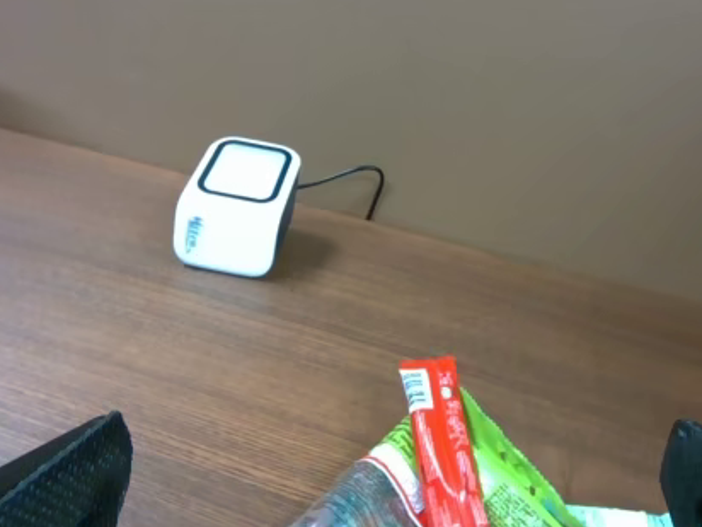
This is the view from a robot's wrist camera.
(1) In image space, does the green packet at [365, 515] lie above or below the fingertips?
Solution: Below
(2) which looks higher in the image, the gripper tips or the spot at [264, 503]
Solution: The gripper tips
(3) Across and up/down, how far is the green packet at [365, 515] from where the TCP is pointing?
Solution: Left by 16 mm, down by 158 mm
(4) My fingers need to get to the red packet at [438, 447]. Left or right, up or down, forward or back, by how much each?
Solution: Right by 21 mm, down by 144 mm, forward by 145 mm
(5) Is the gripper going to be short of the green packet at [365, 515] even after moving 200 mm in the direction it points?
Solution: No
